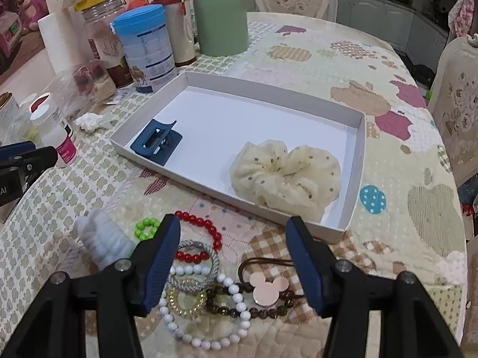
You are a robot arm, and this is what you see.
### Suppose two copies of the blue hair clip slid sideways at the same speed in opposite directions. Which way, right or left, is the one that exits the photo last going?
right

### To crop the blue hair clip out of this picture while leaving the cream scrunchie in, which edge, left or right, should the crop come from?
left

